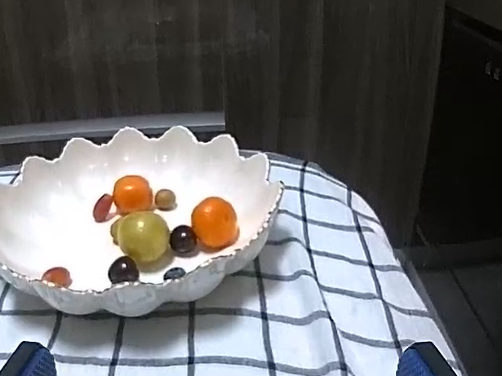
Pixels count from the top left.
To grasp the green fruit seen at (144,234), what opening width is needed? My estimate is 4.5 centimeters.
Estimate the distance from the camera to the white scalloped dish seen at (39,223). Somewhere near 50.0 centimeters.
